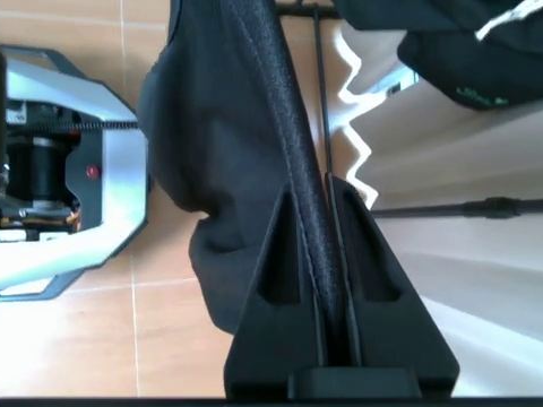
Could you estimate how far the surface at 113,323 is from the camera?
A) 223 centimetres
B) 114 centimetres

B

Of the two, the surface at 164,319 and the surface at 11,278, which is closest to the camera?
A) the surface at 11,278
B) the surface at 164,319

A

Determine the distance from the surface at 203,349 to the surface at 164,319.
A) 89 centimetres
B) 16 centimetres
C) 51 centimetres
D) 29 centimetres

B

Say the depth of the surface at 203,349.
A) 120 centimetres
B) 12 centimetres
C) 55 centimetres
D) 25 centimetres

A

